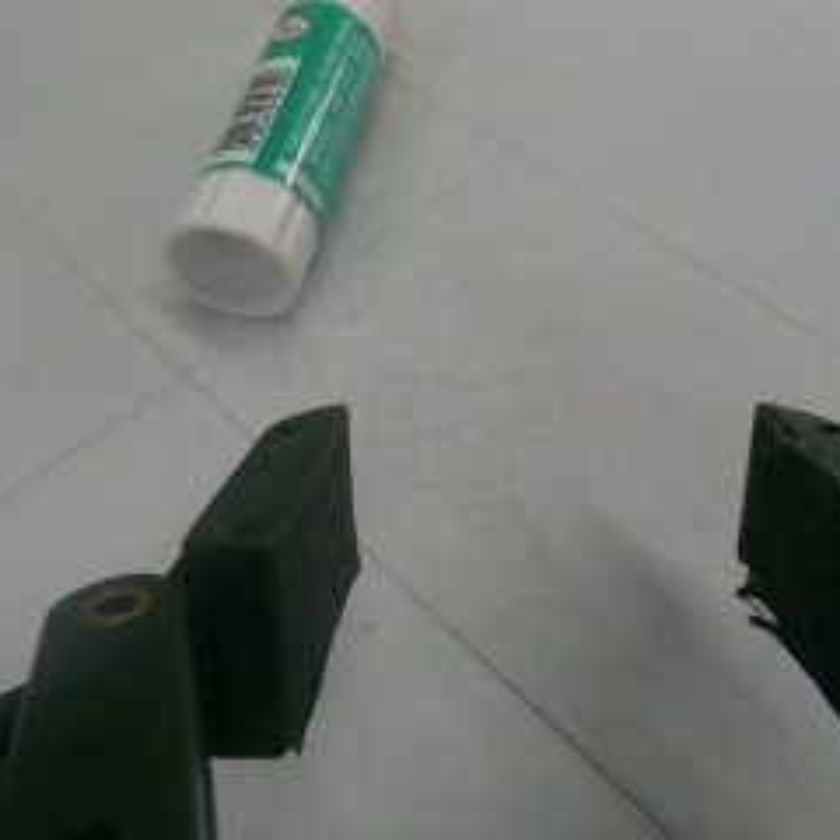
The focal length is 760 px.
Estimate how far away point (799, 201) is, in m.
0.175
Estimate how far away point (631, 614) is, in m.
0.122
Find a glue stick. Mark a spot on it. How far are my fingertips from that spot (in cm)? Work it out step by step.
Where the fingertips would meet: at (541, 477), depth ≈ 11.2 cm
Glue stick: at (288, 159), depth ≈ 14.1 cm
Ahead = object depth − fingertip depth = 14.1 − 11.2 = 2.9 cm
Right of the fingertips ≈ -4.5 cm
Down from the fingertips ≈ -5.7 cm
Straight-line distance = √(ahead² + right² + down²) = √(2.9² + (-4.5)² + (-5.7)²) = 7.8 cm
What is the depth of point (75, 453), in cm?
13.4
